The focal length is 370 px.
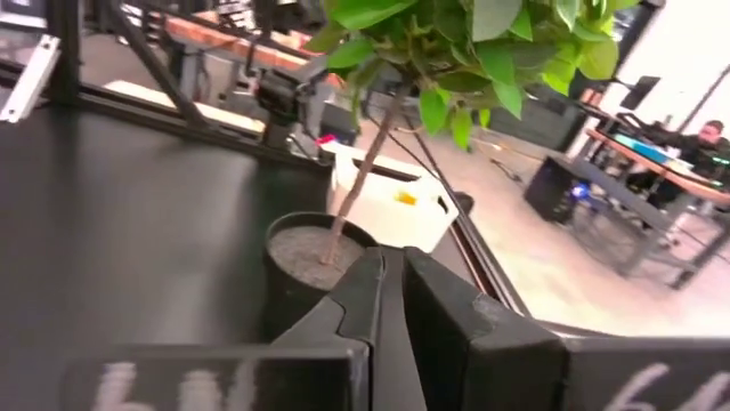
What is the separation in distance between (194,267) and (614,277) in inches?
127.93

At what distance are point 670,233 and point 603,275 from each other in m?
0.538

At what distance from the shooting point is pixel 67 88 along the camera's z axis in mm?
615

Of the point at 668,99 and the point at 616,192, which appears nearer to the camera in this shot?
the point at 616,192

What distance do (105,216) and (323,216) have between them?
25.8cm

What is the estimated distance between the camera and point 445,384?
2.84 inches

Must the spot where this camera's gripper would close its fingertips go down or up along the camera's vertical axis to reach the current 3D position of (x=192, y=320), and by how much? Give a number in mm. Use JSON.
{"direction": "down", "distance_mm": 92}

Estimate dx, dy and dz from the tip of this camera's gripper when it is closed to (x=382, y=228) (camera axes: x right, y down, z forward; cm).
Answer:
(2.1, 1.9, 46.2)

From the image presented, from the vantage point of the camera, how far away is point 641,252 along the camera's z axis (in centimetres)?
283.7

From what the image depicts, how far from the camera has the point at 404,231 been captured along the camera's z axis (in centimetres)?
57.6

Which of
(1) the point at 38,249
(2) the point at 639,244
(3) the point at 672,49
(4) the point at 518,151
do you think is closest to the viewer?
(1) the point at 38,249

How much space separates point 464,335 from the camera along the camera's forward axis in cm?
6.1

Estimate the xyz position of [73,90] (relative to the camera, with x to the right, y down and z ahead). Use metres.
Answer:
(-0.486, -0.191, 0.621)

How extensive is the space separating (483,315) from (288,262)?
0.293 metres

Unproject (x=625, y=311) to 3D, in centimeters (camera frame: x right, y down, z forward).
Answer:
(174.6, 70.8, 244.5)

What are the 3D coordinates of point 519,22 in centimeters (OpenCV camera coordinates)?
(7.7, -8.9, 18.1)

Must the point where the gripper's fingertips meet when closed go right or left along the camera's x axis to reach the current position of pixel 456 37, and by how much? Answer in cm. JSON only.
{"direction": "right", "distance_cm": 4.0}

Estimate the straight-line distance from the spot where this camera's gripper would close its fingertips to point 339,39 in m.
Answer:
0.179

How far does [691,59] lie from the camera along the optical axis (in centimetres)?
372.7

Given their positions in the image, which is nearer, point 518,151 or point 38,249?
point 38,249

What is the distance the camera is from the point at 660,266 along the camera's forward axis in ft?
10.859

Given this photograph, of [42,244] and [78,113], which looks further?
[78,113]

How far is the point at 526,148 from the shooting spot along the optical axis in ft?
16.904

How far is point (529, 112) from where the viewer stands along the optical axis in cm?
508.0

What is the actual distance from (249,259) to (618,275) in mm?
3295

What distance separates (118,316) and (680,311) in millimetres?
3530

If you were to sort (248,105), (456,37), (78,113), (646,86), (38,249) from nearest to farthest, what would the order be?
(456,37) → (38,249) → (78,113) → (248,105) → (646,86)
